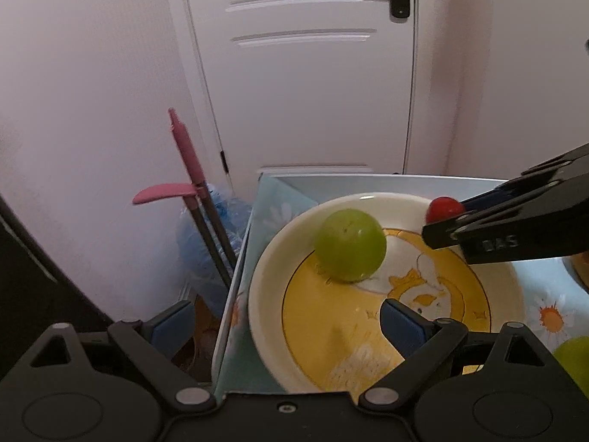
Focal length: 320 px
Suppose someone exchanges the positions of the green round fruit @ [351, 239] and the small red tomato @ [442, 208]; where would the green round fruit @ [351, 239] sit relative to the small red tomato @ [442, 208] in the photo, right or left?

Right

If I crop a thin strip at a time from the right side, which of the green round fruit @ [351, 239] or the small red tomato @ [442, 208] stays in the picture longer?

The green round fruit

